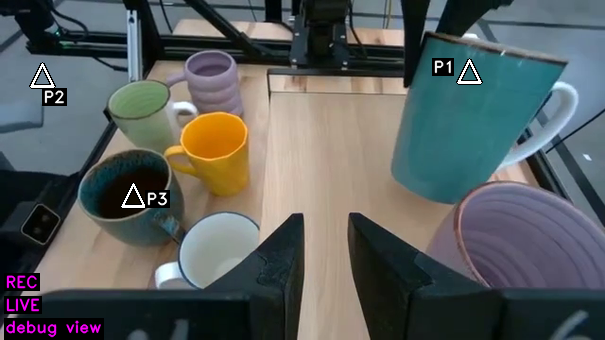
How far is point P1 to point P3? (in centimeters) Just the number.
39.4
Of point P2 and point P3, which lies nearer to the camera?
point P3
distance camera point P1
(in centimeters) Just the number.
17.9
